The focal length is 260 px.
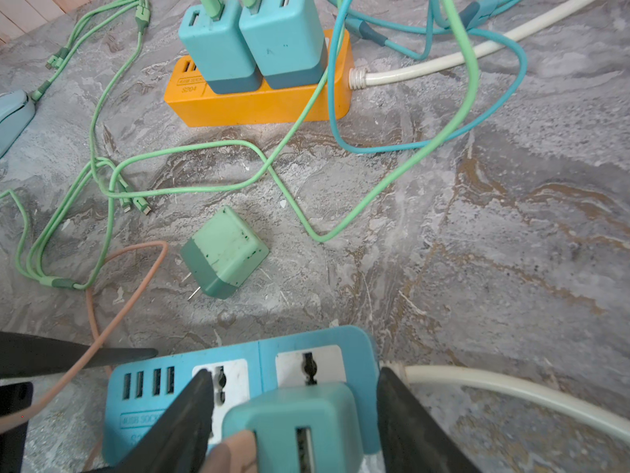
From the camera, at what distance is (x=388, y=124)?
192mm

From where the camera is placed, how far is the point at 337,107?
0.193 metres

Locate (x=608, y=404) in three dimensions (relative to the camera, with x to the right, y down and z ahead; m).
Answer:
(0.126, 0.068, 0.125)

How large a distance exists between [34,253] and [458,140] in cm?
40.2

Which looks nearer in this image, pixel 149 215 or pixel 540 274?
pixel 540 274

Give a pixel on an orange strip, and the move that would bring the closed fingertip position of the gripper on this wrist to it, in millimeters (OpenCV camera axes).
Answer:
(260,103), offset (-36, -146, 105)

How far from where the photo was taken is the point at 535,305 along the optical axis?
0.142 meters

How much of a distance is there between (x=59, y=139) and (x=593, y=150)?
1.645 feet

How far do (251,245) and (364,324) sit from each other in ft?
0.269

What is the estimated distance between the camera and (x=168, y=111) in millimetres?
264

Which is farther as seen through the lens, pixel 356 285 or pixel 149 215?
pixel 149 215

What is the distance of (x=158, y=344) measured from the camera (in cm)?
18.9

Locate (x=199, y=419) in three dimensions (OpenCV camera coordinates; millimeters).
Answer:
(-36, 53, 80)

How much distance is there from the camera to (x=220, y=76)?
18.3 centimetres

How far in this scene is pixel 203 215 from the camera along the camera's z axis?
213 mm

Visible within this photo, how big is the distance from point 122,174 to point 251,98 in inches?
6.43

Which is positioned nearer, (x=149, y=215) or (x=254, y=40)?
(x=254, y=40)

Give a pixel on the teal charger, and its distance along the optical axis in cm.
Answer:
(293, 422), 8.5 cm

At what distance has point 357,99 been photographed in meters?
0.205
